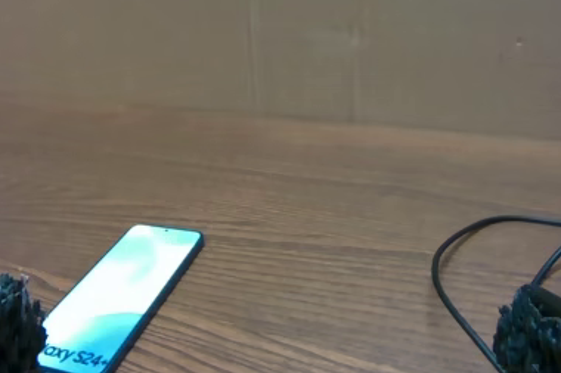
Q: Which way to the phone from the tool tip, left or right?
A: Left.
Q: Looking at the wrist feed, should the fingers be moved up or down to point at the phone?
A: Down.
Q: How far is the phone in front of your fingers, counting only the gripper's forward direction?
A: 179 mm.
